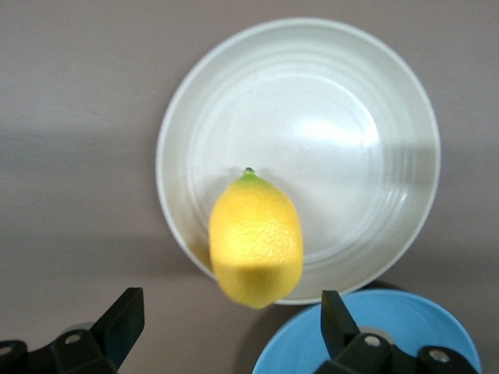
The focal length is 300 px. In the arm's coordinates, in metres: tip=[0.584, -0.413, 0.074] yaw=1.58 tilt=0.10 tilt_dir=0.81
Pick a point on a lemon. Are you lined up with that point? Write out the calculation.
Lemon: pixel (256, 241)
Going straight down, the gripper lands at: (232, 286)
Offset right in the image ≈ 0.015 m
Offset up in the image ≈ 0.030 m
Image right, in the arm's axes = (cos(yaw), sin(yaw)) = (cos(1.58), sin(1.58)) = (-0.009, 1.000)
Image up, in the arm's axes = (-sin(yaw), cos(yaw)) = (-1.000, -0.009)
Move = offset right × image right + offset up × image up = 0.015 × (-0.009, 1.000) + 0.030 × (-1.000, -0.009) = (-0.030, 0.015) m
Goal = tip + move = (0.584, -0.413) + (-0.030, 0.015) = (0.554, -0.398) m
Length of the move = √((-0.030)² + 0.015²) = 0.034 m
Lined up (within 0.02 m)? 0.034 ≥ 0.02, so no
